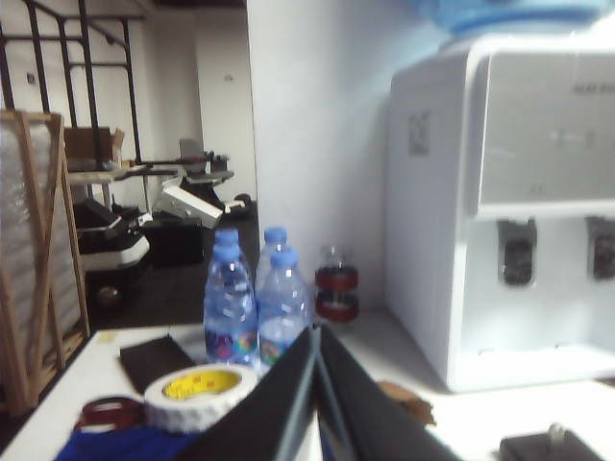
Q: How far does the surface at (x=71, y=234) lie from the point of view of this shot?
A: 2.091 meters
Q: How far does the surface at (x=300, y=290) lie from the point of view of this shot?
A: 0.518 meters
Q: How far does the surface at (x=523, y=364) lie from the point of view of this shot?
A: 0.524 meters
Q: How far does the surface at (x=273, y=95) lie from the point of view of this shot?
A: 0.618 meters
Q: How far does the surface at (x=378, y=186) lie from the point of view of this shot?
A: 0.667 meters
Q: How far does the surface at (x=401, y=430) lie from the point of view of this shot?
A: 0.063 meters
